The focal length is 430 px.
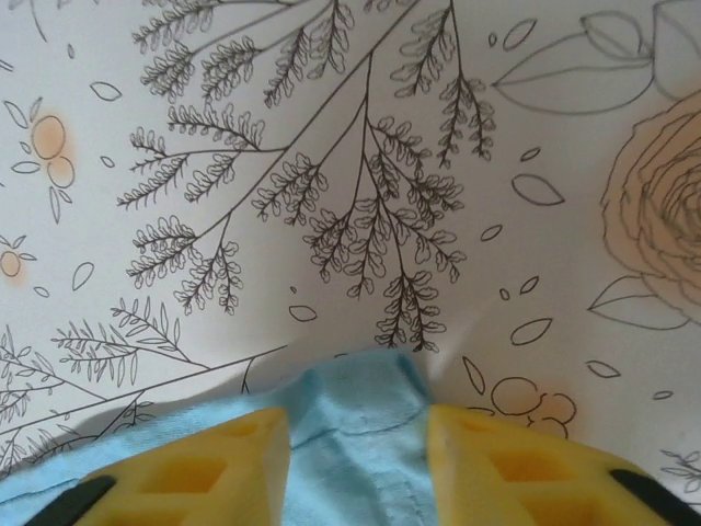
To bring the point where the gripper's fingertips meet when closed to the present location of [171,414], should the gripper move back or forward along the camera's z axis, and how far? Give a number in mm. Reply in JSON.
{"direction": "forward", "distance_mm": 24}

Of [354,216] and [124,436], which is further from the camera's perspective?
[124,436]

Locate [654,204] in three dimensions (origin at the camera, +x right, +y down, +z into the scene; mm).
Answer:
(54, -10, 75)

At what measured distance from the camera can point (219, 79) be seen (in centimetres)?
9.8

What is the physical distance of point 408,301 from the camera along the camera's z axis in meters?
0.092

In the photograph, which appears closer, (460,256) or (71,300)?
(460,256)

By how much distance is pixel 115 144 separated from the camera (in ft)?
0.362

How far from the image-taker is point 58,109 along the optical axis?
0.115 metres

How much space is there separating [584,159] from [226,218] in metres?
0.078

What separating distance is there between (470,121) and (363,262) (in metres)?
0.036

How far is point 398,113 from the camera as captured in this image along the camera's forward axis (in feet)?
0.285

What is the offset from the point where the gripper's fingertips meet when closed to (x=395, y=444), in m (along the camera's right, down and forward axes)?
(0.008, 0.005, 0.002)

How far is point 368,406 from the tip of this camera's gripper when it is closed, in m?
0.005

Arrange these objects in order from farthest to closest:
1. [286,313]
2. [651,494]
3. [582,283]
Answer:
1. [286,313]
2. [582,283]
3. [651,494]

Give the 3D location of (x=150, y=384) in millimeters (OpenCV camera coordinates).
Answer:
(-57, 34, 120)

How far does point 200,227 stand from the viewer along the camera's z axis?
0.106 meters

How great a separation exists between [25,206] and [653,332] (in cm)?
16.1

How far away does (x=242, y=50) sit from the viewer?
0.095 m

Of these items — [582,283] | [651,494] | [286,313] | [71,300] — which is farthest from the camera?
[71,300]

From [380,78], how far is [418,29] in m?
0.012

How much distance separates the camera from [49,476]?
0.136 meters

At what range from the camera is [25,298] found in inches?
5.12

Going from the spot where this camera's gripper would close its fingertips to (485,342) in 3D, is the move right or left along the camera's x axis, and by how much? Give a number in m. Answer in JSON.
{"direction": "right", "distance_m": 0.026}

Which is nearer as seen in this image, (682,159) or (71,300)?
(682,159)

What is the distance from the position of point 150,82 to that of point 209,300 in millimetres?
56

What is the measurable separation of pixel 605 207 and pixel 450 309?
3.5 cm

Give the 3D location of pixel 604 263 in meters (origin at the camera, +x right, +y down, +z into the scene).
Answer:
(0.047, 0.000, 0.079)
